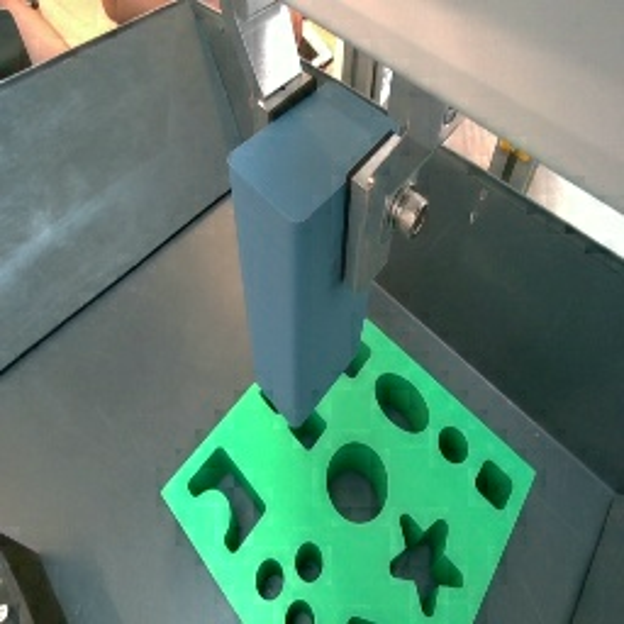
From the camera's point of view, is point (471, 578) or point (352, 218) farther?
point (471, 578)

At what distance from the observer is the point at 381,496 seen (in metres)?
0.344

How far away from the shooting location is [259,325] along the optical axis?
149 millimetres

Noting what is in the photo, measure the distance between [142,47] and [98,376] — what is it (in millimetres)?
334

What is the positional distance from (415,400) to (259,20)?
0.313 m

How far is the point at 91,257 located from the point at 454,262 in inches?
16.92

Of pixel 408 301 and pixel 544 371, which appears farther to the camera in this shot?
pixel 408 301

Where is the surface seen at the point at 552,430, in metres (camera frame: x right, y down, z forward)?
(0.255, 0.092, 0.388)

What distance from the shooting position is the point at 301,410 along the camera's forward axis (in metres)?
0.171

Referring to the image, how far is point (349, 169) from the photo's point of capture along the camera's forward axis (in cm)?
11.1

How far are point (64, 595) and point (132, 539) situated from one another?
0.060 m

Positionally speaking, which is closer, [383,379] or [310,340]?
[310,340]

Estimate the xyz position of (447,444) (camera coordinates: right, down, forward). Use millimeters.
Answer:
(135, 95, 361)

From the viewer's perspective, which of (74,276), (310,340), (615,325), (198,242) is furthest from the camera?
(198,242)

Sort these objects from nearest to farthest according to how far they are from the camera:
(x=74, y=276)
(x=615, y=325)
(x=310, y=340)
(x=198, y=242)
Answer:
1. (x=310, y=340)
2. (x=615, y=325)
3. (x=74, y=276)
4. (x=198, y=242)

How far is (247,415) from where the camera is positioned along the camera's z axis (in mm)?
349

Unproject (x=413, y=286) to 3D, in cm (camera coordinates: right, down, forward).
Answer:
(12.8, -2.2, 44.9)

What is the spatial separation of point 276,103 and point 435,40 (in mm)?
62

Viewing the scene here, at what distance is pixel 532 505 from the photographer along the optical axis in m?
0.359

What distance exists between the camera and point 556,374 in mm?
367

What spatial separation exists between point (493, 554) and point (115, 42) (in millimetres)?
598

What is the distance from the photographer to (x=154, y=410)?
40.4cm

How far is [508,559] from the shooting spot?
1.108 feet
